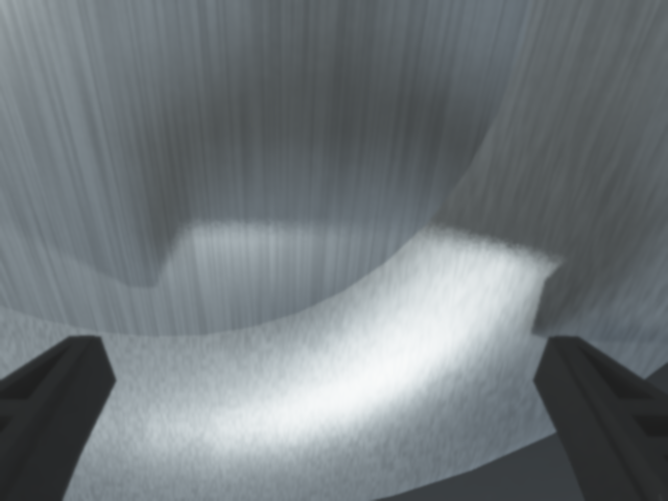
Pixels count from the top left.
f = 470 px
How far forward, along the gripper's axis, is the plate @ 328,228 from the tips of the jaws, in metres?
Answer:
0.018
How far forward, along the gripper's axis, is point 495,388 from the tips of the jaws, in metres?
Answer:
0.007
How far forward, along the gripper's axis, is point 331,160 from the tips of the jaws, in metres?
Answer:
0.018
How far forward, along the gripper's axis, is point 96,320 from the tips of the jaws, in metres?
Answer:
0.018
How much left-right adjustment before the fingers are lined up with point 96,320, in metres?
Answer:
left: 0.050
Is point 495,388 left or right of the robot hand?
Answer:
right
